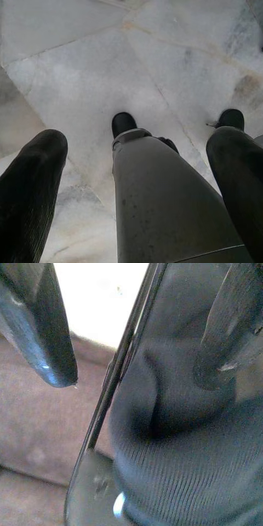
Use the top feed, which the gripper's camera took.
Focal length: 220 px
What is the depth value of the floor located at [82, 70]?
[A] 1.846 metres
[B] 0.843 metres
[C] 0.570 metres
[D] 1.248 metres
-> [C]
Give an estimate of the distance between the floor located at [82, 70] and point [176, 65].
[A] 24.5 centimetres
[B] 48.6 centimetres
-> [A]
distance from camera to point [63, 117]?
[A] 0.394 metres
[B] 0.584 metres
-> [B]
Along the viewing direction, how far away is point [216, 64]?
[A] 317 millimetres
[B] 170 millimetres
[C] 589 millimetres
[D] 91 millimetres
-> [C]
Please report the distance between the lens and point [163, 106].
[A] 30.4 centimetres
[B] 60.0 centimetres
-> [B]
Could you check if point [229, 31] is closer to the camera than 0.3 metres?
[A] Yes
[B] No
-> [B]
